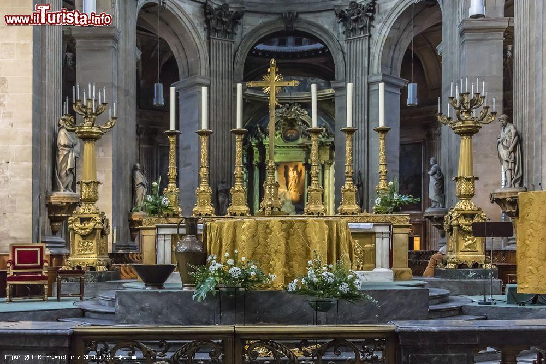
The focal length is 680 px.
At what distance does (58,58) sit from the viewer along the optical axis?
13.3 metres

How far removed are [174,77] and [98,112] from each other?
18.4 meters

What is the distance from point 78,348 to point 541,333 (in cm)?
271

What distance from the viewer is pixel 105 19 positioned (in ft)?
50.4

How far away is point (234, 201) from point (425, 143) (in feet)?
61.2

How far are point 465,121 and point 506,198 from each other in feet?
8.97

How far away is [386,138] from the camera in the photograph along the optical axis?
2192 centimetres

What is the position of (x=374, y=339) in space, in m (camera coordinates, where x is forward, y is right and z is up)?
(4.22, 0.63, -0.98)

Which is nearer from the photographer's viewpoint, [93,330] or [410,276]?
[93,330]

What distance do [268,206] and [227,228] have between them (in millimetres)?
2103

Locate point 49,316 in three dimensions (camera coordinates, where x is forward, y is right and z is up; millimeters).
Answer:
(8547, -2813, -1701)

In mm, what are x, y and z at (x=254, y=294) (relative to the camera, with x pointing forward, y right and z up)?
(7082, -197, -1181)

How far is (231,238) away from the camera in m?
7.65

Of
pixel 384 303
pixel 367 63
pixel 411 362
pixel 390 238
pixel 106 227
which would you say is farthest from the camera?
pixel 367 63

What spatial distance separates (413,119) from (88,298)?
2008 cm

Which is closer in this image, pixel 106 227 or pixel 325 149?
pixel 106 227

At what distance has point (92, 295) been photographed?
10906 millimetres

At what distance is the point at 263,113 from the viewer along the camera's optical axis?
2916 centimetres

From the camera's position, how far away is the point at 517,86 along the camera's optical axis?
1331 centimetres

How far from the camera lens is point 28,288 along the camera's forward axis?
34.9 feet

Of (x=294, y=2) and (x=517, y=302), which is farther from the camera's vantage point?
(x=294, y=2)

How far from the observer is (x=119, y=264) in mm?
14078

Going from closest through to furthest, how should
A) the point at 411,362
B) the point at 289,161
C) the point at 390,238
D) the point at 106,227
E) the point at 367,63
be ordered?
the point at 411,362, the point at 390,238, the point at 106,227, the point at 367,63, the point at 289,161
